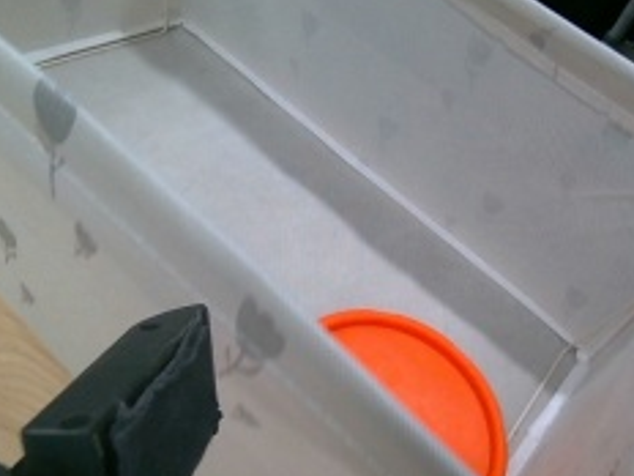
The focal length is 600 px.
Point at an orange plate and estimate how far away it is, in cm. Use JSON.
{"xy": [405, 354], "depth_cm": 35.4}
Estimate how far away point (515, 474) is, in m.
0.368
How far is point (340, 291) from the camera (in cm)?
41.1
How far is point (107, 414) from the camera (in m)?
0.066
